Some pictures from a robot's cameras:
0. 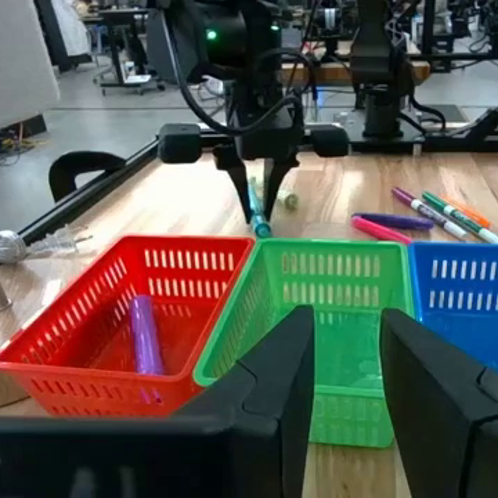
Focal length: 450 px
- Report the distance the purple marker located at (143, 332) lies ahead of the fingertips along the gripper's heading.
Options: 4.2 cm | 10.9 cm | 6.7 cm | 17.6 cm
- 17.6 cm
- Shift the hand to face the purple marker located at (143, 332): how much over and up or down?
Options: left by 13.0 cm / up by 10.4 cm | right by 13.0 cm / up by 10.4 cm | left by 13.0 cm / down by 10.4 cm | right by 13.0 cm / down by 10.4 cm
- left by 13.0 cm / down by 10.4 cm
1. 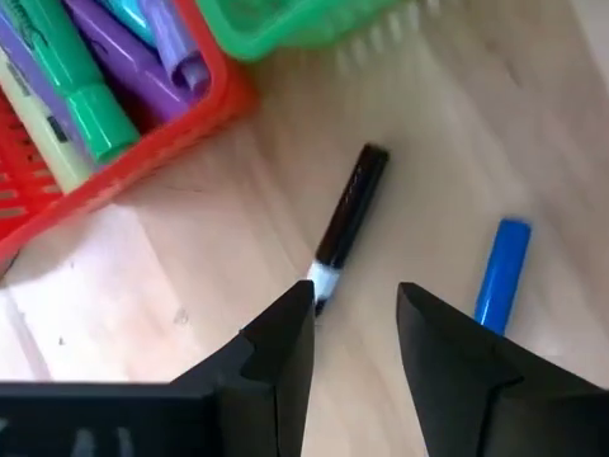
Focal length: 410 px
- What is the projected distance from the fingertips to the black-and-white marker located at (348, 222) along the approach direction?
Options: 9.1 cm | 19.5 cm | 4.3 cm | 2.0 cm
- 4.3 cm
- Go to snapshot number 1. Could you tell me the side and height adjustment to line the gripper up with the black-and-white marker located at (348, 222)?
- Left by 0.2 cm / up by 0.9 cm
